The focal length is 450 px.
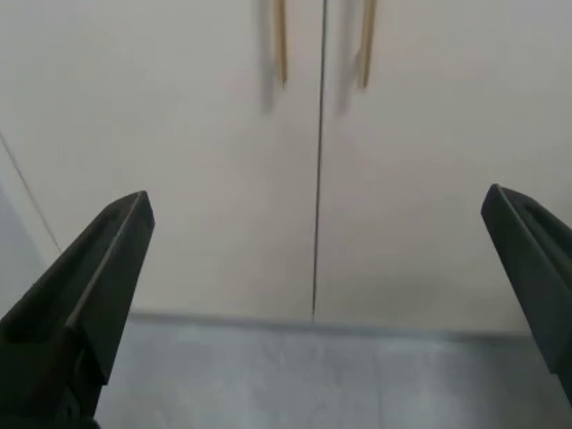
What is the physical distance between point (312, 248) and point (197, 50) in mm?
293

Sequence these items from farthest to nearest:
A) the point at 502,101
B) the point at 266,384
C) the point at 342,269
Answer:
1. the point at 266,384
2. the point at 342,269
3. the point at 502,101

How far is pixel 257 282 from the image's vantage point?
2.166ft

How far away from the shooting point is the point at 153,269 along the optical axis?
25.88 inches

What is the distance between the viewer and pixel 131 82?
45.8 cm

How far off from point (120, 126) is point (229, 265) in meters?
0.25

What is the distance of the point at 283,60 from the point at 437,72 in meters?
0.15

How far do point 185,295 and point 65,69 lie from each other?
0.37 m

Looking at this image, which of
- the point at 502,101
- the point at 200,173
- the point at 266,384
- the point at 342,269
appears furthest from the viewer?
the point at 266,384

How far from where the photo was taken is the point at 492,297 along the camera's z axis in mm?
640

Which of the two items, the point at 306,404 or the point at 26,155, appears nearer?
the point at 26,155

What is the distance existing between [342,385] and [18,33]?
66.1cm

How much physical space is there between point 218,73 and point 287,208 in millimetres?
188

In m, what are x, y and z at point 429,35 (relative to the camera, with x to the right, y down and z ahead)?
(0.128, -0.160, 0.400)

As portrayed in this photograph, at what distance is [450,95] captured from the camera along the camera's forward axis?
0.44 meters

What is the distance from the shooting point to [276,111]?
1.530 ft

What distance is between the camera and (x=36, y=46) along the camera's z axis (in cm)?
44.1

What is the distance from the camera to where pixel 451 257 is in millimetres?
593

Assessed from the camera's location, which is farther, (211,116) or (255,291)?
(255,291)

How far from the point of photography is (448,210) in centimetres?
53.8

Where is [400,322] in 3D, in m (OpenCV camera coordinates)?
(0.180, 0.170, 0.700)

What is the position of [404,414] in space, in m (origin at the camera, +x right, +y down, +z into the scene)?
(0.191, 0.324, 0.711)
